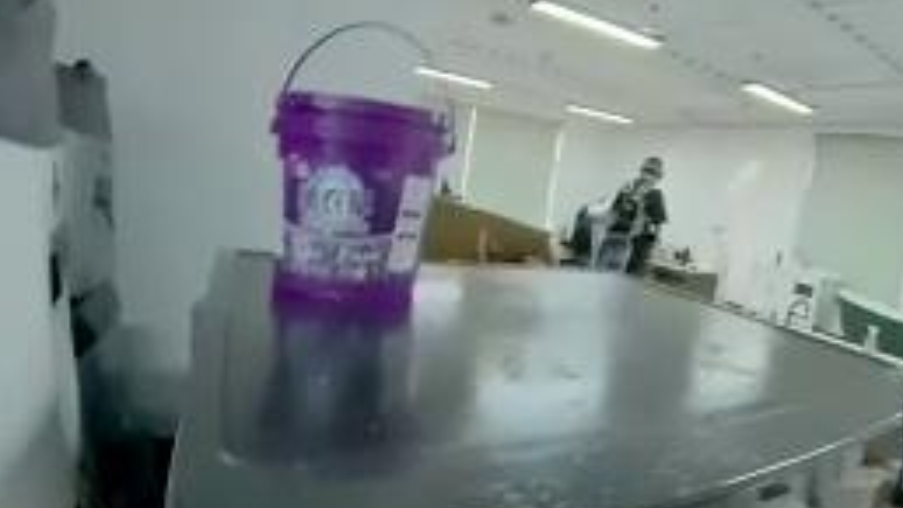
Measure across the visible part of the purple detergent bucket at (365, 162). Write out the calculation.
Physical size ~ 12.8 cm
Edges: (285, 169), (435, 169)
Apparent size = 435 - 285 = 150 px
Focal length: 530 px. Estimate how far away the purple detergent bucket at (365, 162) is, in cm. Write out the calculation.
Depth = focal length * physical size / apparent size = 530 * 12.8 / 150 = 45.2 cm
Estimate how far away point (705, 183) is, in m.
5.933
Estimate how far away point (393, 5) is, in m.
1.520
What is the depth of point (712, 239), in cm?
596.4
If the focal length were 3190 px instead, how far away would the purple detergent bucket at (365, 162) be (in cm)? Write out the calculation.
Depth = focal length * physical size / apparent size = 3190 * 12.8 / 150 = 272.2 cm
